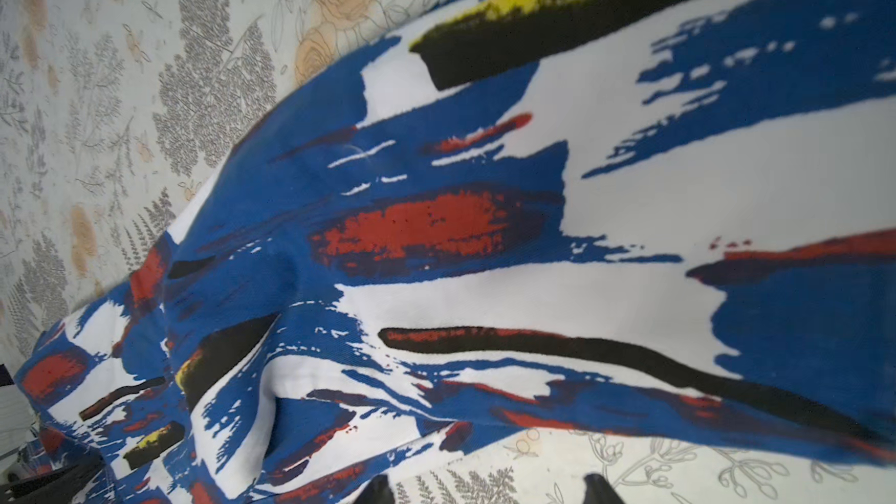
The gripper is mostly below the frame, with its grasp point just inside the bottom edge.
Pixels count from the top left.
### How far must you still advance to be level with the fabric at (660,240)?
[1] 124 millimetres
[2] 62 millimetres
[2] 62 millimetres

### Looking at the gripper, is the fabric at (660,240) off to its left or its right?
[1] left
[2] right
[2] right

